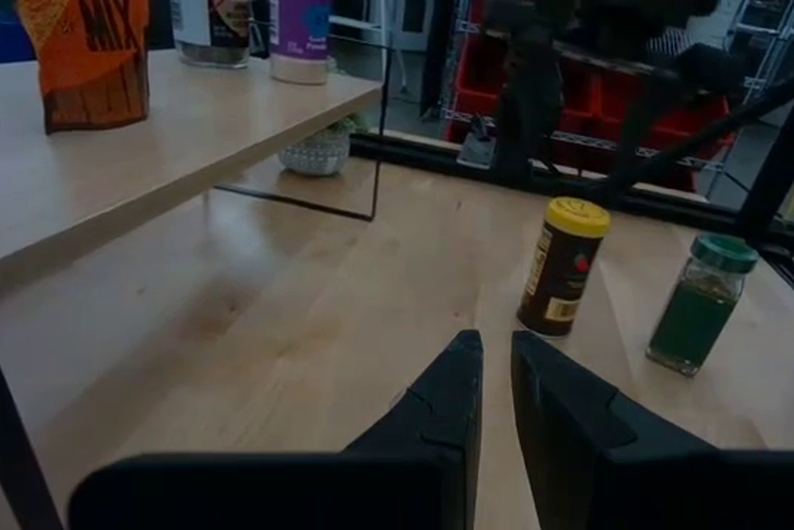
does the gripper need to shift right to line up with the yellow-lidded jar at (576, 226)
Yes
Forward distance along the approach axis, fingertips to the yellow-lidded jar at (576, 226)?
9.6 inches
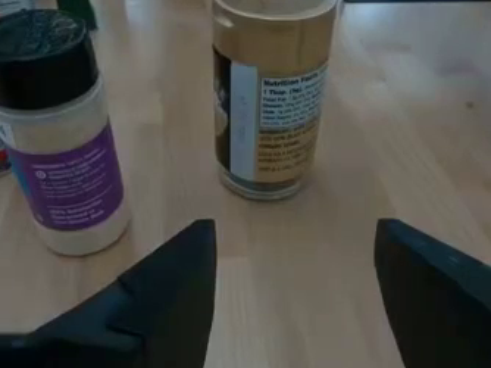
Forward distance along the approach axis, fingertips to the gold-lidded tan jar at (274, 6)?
5.5 inches
